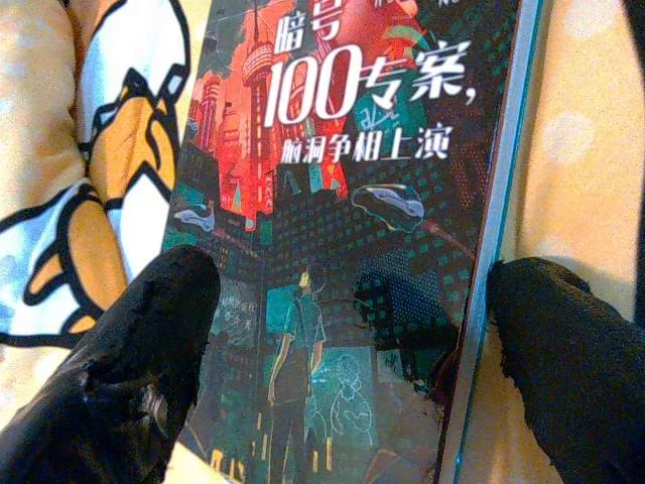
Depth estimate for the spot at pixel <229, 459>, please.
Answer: Approximately 15 cm
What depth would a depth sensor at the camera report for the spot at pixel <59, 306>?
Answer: Approximately 20 cm
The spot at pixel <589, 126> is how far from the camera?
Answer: Approximately 10 cm
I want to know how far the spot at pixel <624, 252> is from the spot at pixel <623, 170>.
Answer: Approximately 2 cm
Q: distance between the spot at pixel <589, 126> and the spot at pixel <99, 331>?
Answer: Approximately 12 cm
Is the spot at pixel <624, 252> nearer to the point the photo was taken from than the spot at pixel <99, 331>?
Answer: No
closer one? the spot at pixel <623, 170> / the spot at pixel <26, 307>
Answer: The spot at pixel <623, 170>
